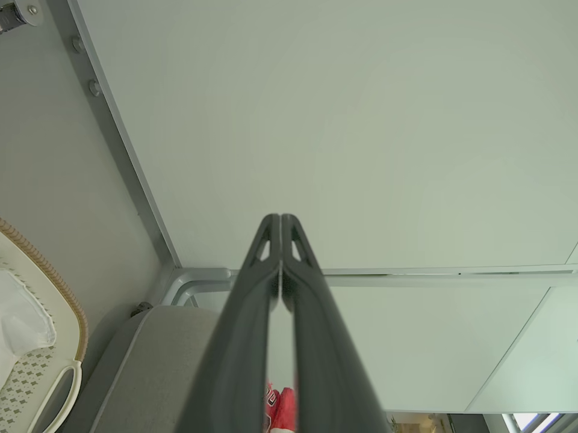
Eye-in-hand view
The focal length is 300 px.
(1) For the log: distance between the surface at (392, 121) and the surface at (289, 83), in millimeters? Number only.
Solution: 224
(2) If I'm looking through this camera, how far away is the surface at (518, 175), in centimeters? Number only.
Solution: 65.1
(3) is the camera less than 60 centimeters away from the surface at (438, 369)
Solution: Nope.
